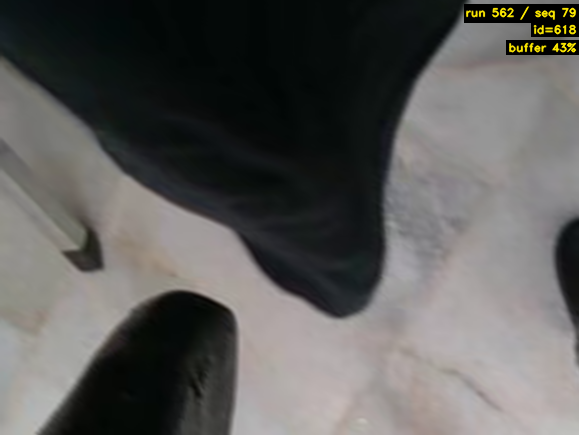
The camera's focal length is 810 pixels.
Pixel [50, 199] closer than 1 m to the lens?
Yep
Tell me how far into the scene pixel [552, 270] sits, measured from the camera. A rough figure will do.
0.62 m
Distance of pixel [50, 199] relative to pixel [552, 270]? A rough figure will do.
0.40 m
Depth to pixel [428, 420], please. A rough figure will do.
0.65 m
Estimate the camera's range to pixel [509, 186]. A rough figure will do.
0.63 m
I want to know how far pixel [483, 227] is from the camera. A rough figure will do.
0.63 m
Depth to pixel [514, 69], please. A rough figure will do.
0.62 m
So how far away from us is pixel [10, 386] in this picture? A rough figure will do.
0.74 m
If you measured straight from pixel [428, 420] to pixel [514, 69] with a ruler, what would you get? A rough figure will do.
0.29 m
